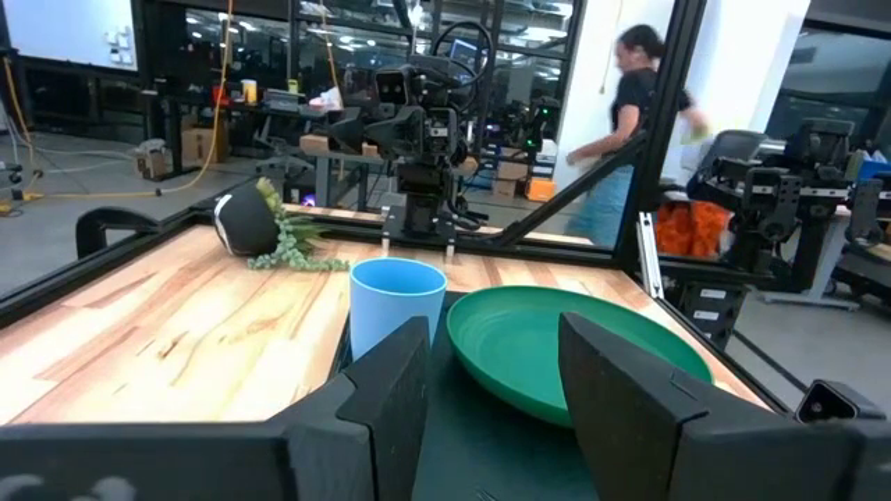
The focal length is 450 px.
The TCP must translate sideways to align with the plate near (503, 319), by 51 mm to the right.
Counting only the direction the gripper points, the plate is ahead of the jaw tips by 371 mm.
